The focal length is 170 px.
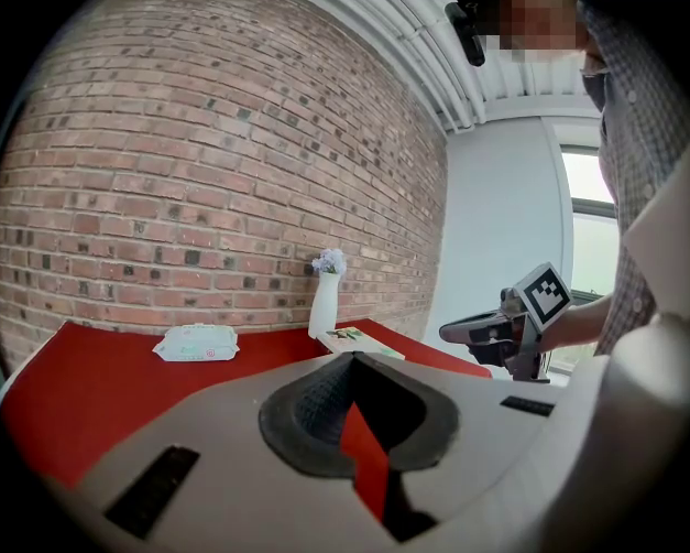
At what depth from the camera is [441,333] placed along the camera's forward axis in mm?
225

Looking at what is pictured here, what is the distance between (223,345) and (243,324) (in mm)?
161

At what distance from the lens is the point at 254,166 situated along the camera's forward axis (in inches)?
16.57

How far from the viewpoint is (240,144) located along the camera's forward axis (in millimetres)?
374

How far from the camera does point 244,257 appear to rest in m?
0.463

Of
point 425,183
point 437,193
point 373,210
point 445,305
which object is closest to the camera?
point 373,210

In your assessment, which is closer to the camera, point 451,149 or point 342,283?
point 342,283

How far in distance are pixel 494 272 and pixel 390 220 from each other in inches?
41.66

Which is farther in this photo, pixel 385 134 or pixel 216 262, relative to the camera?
pixel 385 134

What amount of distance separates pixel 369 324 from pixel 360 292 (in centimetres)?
16.4

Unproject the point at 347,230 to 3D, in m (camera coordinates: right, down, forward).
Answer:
(0.009, -0.196, 0.695)

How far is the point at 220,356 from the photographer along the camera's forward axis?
32.1 centimetres

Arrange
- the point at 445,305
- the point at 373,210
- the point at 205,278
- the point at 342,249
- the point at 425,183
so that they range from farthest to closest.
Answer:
the point at 445,305, the point at 425,183, the point at 373,210, the point at 342,249, the point at 205,278

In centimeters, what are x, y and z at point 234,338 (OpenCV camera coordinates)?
(-29.8, 17.0, 39.1)

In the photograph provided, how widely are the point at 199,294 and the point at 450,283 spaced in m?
1.703

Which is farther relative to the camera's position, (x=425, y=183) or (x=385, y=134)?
(x=425, y=183)

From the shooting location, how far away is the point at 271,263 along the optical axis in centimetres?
51.9

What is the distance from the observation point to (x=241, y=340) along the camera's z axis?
439 mm

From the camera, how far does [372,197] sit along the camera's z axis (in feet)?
2.481

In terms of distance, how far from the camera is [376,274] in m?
0.870

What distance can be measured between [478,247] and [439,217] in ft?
1.420

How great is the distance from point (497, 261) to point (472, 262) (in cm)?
21.7

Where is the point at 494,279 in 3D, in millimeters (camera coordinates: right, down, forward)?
(1241, 30, 1097)
